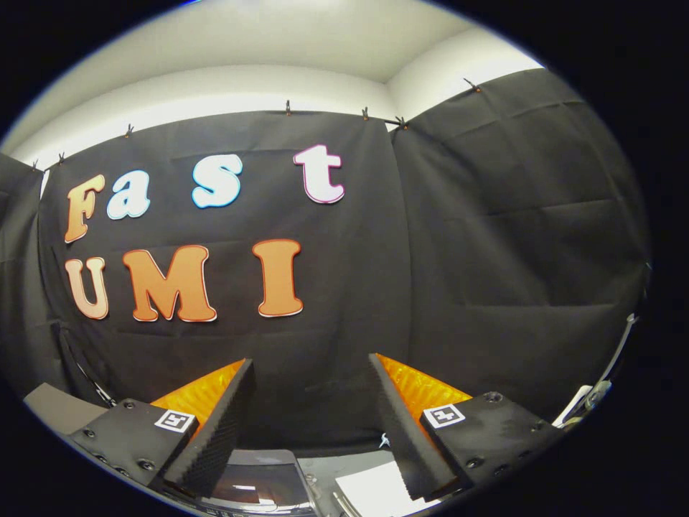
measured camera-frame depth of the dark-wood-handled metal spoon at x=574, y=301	not found
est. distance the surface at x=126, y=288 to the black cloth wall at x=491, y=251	147.7 centimeters
